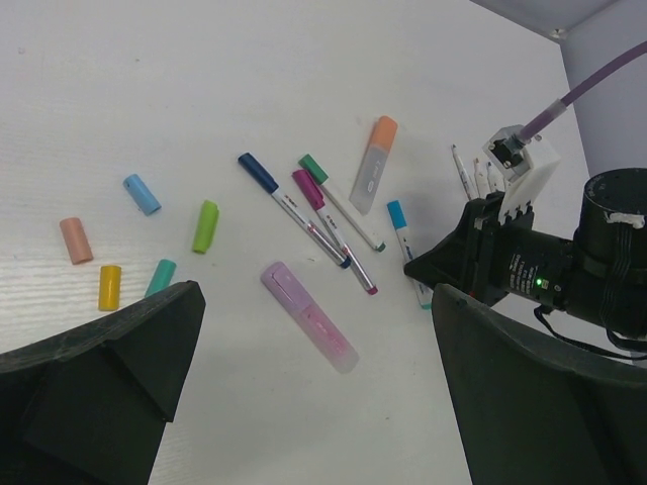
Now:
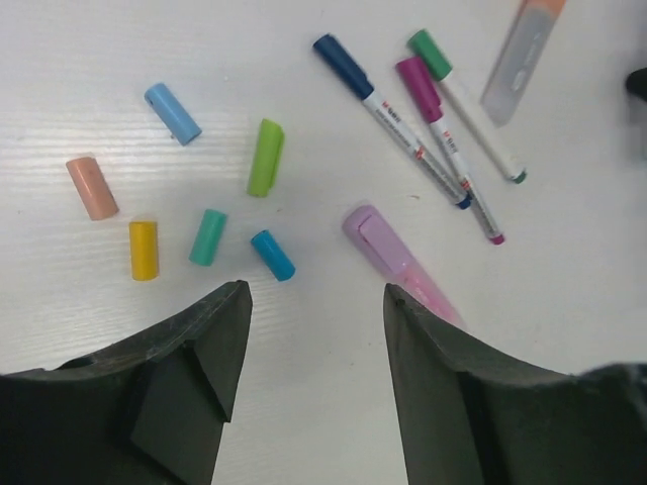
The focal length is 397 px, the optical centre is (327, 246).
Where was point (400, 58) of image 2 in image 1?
[294, 169]
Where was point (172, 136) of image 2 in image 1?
[139, 209]
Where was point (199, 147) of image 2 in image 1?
[158, 218]
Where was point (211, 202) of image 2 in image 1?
[165, 255]
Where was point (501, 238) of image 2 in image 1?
[375, 290]
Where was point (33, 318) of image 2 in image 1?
[9, 342]
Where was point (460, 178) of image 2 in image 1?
[341, 246]
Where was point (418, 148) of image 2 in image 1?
[310, 225]
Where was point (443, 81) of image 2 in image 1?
[323, 184]
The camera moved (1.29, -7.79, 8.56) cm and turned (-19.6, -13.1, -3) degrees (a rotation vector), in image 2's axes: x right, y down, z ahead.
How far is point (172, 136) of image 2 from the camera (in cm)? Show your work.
In image 1: (139, 209)
Lens distortion: small
Corrected for the turn = (139, 209) rotated by (19.6, 13.1, 3) degrees = (235, 62)
Shift in y = 62 - 136 = -74 px
Pixels from centre = 62 - 246 = -184 px
Depth = (focal length * move down - pixels from centre * move ahead) / shift = (397 * (-7.79) - (-184) * 8.56) / (-74) = (-3092.63 - (-1575.04)) / (-74) = -1517.59 / (-74) = 20.5 cm
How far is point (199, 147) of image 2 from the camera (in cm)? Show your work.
In image 1: (158, 218)
Lens distortion: small
Corrected for the turn = (158, 218) rotated by (19.6, 13.1, 3) degrees = (253, 72)
Shift in y = 72 - 147 = -75 px
Pixels from centre = 72 - 246 = -174 px
Depth = (focal length * move down - pixels from centre * move ahead) / shift = (397 * (-7.79) - (-174) * 8.56) / (-75) = (-3092.63 - (-1489.44)) / (-75) = -1603.19 / (-75) = 21.4 cm
